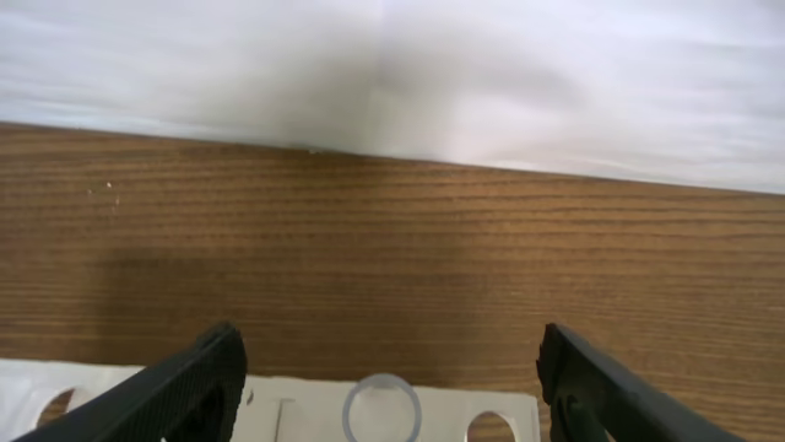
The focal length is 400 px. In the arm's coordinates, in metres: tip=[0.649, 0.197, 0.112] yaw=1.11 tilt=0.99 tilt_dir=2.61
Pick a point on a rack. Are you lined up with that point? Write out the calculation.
Rack: at (308, 411)
Where the gripper would land, going straight down: (364, 393)
Offset right in the picture ≈ -0.026 m
Offset up in the picture ≈ -0.009 m
Picture right, in the arm's axes = (cos(yaw), sin(yaw)) = (cos(1.11), sin(1.11)) = (0.445, 0.896)
Picture up, in the arm's axes = (-sin(yaw), cos(yaw)) = (-0.896, 0.445)
Move = offset right × picture right + offset up × picture up = -0.026 × (0.445, 0.896) + (-0.009) × (-0.896, 0.445) = (-0.004, -0.027) m
Goal = tip + move = (0.649, 0.197) + (-0.004, -0.027) = (0.645, 0.170) m
Length of the move = √((-0.004)² + (-0.027)²) = 0.027 m
Lined up (within 0.02 m)? 0.027 ≥ 0.02, so no
